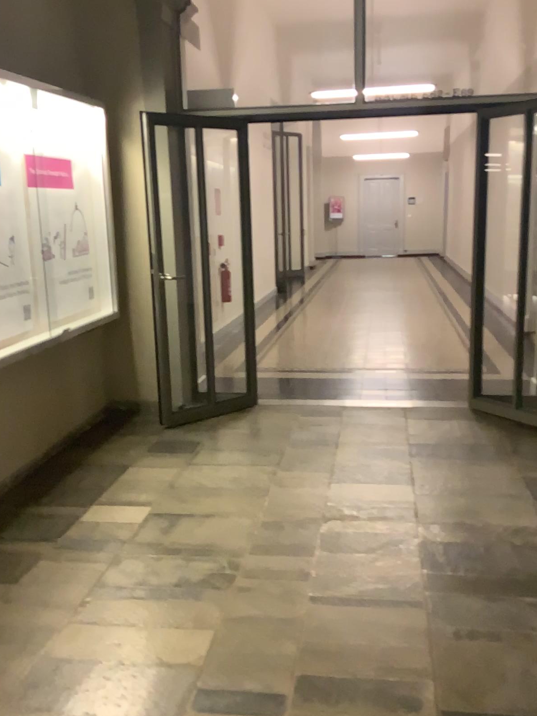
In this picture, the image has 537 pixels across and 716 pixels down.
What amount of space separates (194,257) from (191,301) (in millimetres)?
312

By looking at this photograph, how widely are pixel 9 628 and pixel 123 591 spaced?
443 millimetres

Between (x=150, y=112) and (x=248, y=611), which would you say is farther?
(x=150, y=112)

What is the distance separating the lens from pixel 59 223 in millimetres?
4215

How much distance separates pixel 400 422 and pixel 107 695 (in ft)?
9.93

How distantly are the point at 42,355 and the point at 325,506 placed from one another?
6.02 ft

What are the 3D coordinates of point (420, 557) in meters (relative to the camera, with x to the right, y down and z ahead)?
(0.66, 0.86, 3.07)

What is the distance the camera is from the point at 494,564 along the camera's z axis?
2.98m

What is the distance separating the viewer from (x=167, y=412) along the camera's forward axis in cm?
500

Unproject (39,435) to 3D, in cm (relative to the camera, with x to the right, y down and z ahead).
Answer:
(-134, 46, 420)

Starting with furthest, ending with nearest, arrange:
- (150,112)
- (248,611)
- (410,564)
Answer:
1. (150,112)
2. (410,564)
3. (248,611)

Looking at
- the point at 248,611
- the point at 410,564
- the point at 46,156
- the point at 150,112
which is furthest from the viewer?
the point at 150,112

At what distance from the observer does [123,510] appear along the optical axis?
12.0 ft

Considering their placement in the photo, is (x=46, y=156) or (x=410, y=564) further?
(x=46, y=156)

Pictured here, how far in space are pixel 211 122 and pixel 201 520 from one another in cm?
274

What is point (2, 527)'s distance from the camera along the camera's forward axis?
357 centimetres

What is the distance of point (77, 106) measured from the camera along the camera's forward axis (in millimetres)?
4244

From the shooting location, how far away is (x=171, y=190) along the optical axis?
462cm

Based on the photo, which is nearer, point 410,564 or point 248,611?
point 248,611

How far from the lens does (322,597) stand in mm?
2791

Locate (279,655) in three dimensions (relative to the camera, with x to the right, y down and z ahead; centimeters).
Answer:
(4, 102, 245)

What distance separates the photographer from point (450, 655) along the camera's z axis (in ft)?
7.85

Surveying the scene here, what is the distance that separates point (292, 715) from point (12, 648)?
106 centimetres
